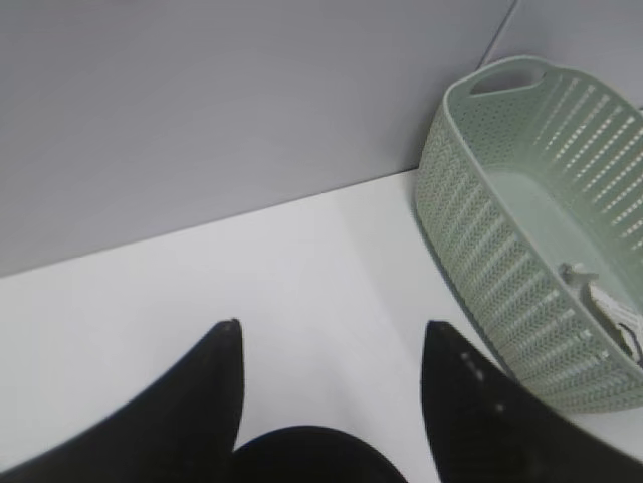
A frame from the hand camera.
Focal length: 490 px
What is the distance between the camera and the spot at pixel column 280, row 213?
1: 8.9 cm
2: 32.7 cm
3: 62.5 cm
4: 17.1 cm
2: 32.7 cm
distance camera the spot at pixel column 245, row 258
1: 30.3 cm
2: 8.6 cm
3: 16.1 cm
1: 30.3 cm
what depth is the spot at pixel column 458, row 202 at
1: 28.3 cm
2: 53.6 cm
1: 28.3 cm
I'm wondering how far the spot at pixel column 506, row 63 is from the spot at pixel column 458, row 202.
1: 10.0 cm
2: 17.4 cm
1: 10.0 cm
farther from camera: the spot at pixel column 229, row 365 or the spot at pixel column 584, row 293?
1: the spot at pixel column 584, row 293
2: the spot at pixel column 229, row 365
1: the spot at pixel column 584, row 293
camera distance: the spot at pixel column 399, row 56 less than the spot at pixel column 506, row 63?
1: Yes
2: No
1: Yes
